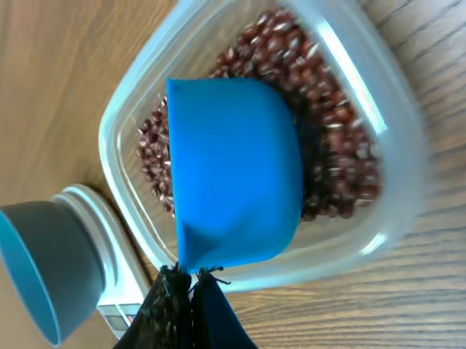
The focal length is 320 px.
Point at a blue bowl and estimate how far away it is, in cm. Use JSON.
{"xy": [52, 262], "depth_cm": 29.6}
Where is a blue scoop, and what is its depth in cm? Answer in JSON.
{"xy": [235, 158], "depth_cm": 11.0}
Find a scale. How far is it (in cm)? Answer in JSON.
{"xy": [127, 285], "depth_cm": 35.4}
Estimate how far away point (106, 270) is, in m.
0.346
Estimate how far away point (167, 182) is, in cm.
20.2
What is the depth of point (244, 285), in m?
0.151
